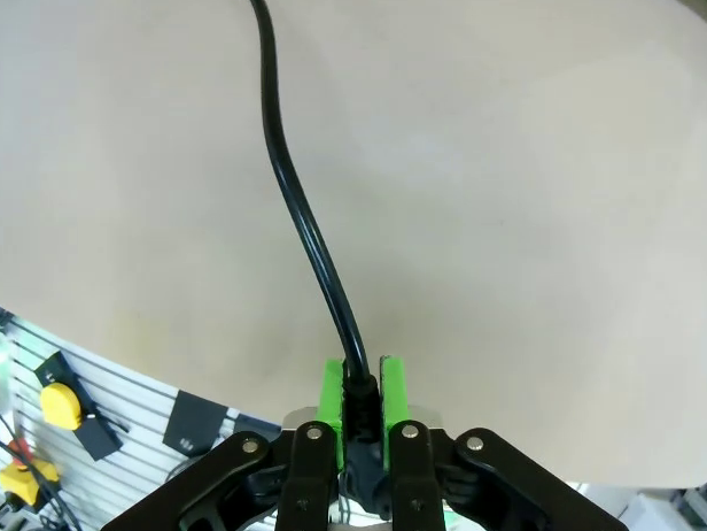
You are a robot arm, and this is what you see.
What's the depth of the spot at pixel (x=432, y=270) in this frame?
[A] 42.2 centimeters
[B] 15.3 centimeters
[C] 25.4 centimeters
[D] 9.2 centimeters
[C] 25.4 centimeters
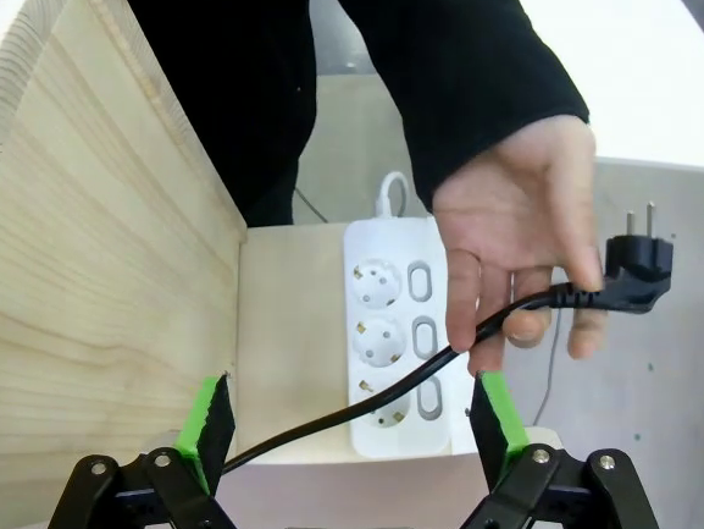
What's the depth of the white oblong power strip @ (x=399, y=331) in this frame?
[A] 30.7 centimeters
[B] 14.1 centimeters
[A] 30.7 centimeters
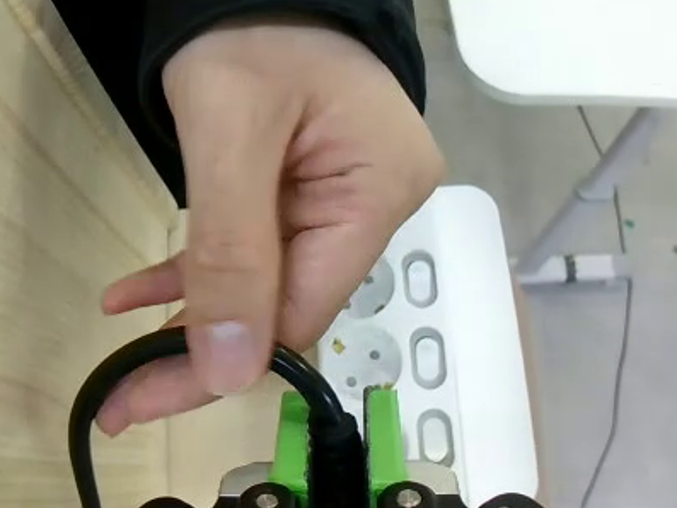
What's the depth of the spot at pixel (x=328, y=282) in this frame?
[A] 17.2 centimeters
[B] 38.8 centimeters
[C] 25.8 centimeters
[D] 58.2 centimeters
[A] 17.2 centimeters
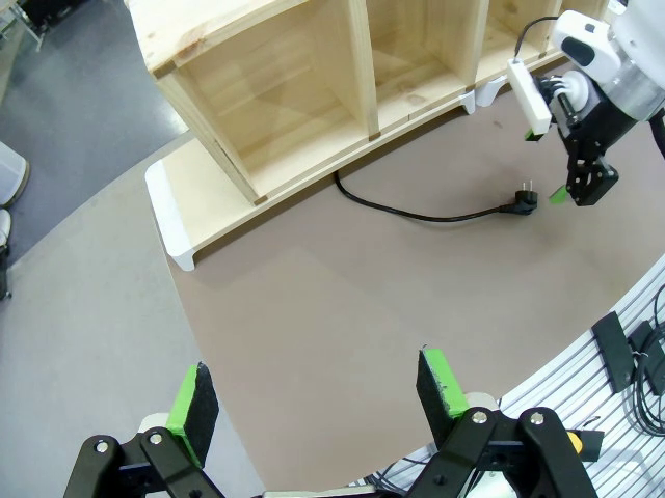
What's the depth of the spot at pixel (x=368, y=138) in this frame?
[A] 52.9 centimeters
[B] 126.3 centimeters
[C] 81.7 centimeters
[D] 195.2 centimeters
[A] 52.9 centimeters
